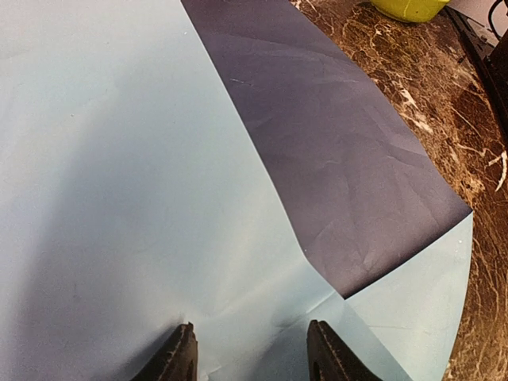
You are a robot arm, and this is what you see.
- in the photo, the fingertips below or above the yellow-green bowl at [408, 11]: below
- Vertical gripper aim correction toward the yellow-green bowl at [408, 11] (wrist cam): up
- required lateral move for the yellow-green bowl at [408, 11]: right
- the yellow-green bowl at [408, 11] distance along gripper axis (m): 0.207
